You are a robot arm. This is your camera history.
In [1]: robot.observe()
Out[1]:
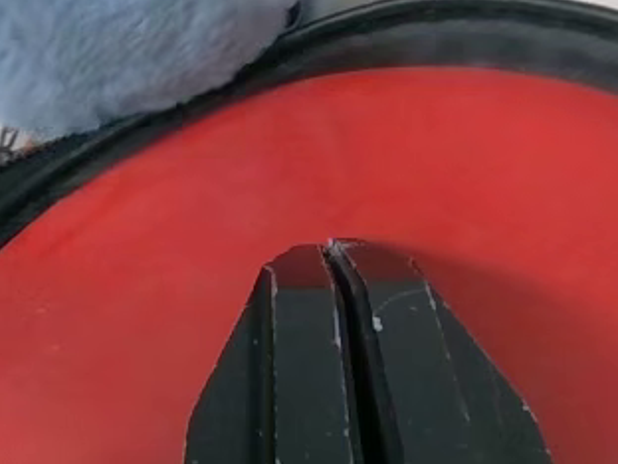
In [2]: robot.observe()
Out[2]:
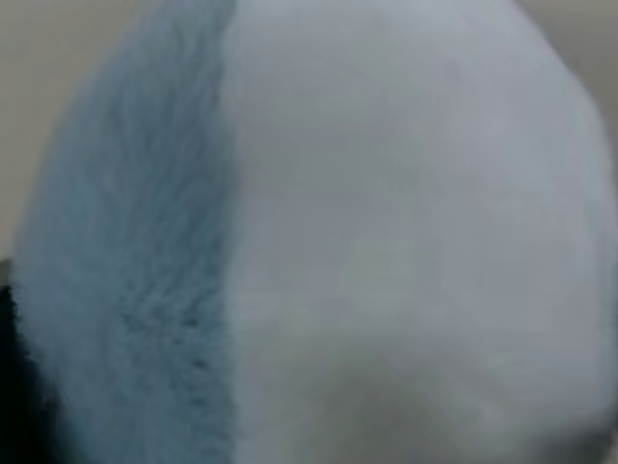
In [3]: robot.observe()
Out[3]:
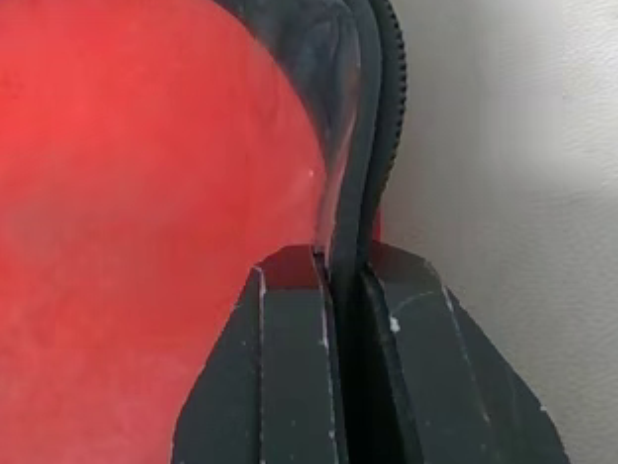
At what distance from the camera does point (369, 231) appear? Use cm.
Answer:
9.0
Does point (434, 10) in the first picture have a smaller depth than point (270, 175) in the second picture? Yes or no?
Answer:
no
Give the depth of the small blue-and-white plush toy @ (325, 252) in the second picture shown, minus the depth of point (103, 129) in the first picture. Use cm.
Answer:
-5.4
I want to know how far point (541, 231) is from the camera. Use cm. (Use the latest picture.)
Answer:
11.3
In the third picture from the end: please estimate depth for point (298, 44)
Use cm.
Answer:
12.8
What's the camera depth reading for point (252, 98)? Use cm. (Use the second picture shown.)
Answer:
6.9
